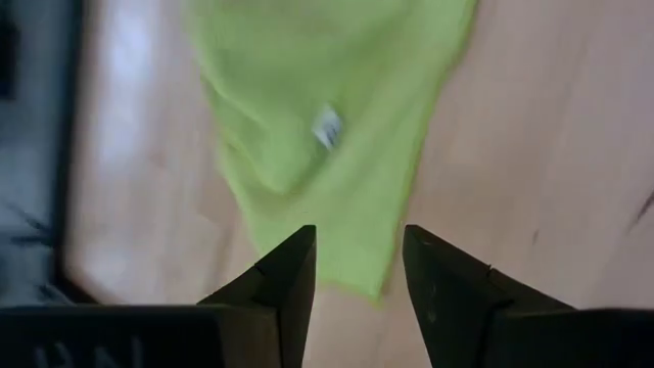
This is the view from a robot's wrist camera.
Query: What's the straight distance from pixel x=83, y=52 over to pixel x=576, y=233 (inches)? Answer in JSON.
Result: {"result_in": 18.5}
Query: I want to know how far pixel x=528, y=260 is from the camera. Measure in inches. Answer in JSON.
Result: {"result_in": 7.2}
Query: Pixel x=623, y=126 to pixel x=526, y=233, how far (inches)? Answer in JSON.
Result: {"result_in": 2.7}
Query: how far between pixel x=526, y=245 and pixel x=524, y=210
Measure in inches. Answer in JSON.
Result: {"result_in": 0.8}
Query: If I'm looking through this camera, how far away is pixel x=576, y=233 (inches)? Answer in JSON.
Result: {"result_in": 6.8}
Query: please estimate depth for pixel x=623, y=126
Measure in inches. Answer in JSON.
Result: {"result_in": 6.3}
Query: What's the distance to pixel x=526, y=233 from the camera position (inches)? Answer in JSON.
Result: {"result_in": 7.2}
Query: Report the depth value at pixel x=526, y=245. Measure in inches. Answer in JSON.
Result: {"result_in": 7.2}
